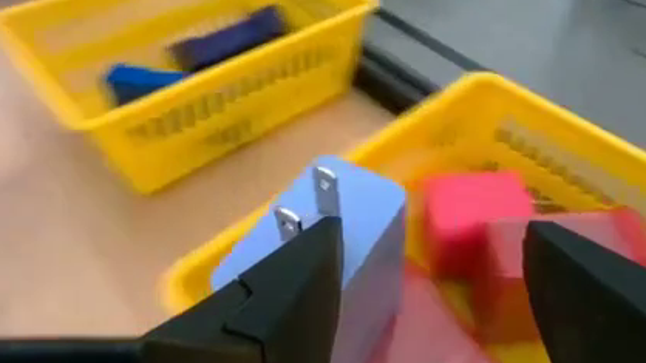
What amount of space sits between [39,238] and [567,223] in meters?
0.218

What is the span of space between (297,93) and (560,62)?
1.854 m

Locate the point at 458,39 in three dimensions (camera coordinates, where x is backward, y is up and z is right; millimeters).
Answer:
(-1937, 574, 548)

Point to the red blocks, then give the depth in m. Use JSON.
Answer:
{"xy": [481, 234], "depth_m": 0.178}

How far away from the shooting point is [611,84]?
170.9cm

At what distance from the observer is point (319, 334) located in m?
0.086

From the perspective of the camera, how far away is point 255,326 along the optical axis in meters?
0.063

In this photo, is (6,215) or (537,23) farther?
(537,23)

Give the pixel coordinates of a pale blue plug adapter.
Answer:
(348, 241)

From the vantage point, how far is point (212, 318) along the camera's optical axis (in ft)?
0.216

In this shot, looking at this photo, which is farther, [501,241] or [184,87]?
[184,87]

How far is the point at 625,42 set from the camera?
6.231ft

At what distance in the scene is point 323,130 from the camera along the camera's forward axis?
0.894ft

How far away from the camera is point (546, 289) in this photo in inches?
3.51

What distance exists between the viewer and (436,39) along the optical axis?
1.940 metres

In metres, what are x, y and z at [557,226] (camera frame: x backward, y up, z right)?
(-0.093, -0.009, 0.046)

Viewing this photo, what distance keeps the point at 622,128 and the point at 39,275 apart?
68.49 inches

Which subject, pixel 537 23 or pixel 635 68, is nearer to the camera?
pixel 635 68

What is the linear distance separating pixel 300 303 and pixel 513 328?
4.99 inches
